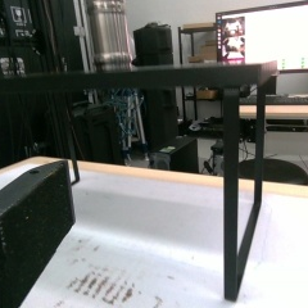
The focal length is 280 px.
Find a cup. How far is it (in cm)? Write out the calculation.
Position in the image: (109, 33)
Endpoints: (91, 36), (127, 32)
Apparent size = √((127 − 91)² + (36 − 32)²) = 36 px
Real size ≈ 3.6 cm
Depth = focal length × real size ÷ apparent size = 280 × 3.6 ÷ 36 = 28.0 cm
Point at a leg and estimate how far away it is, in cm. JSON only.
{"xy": [230, 193], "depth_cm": 22.7}
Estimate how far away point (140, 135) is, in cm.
262.1
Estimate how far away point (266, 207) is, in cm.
42.9
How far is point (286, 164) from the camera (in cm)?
119.5
